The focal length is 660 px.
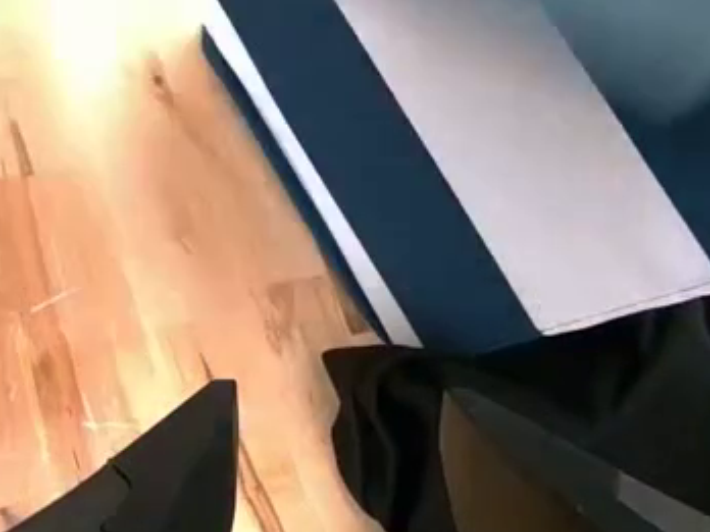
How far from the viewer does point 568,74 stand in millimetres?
184

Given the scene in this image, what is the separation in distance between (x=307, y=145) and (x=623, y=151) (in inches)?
5.69

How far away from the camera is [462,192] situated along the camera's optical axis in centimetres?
23.0

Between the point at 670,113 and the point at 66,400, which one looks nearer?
the point at 670,113

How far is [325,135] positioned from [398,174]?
0.143ft

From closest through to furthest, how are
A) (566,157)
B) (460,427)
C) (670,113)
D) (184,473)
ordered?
1. (184,473)
2. (460,427)
3. (670,113)
4. (566,157)

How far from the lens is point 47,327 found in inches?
9.29

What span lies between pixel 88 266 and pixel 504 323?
0.525 feet

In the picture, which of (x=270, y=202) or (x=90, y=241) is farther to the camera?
(x=270, y=202)

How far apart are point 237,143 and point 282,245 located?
5.6 cm

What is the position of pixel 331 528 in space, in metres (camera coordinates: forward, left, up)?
(0.254, 0.010, -0.103)

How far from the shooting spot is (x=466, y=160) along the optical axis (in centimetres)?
22.3

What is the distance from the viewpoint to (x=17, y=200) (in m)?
0.251

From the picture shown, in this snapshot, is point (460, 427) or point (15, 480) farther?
point (15, 480)

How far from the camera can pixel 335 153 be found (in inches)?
10.92

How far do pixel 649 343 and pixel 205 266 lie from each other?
17.7cm

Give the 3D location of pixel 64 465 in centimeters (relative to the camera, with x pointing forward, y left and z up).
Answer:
(21.8, 10.2, -7.0)

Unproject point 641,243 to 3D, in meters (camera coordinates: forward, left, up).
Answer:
(0.186, -0.076, 0.006)

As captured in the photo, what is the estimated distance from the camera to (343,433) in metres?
0.259

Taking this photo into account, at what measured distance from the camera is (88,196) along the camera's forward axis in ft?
0.873

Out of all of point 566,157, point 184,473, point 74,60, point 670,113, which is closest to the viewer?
point 184,473

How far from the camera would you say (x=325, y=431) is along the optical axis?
0.887 ft

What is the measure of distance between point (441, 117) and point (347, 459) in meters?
0.134
